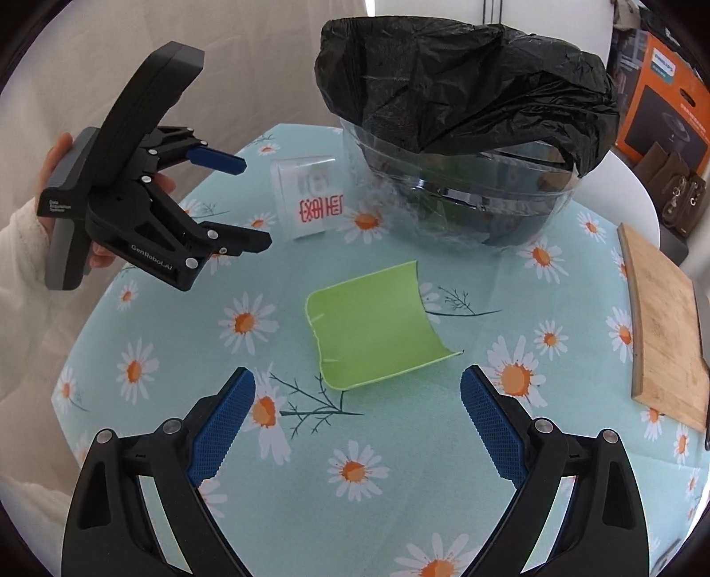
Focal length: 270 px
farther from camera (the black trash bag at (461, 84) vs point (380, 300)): Point (380, 300)
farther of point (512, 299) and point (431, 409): Point (512, 299)
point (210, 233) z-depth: 5.5 inches
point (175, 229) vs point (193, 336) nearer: Point (175, 229)
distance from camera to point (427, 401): 6.8 inches
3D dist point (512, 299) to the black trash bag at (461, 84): 6.9 inches
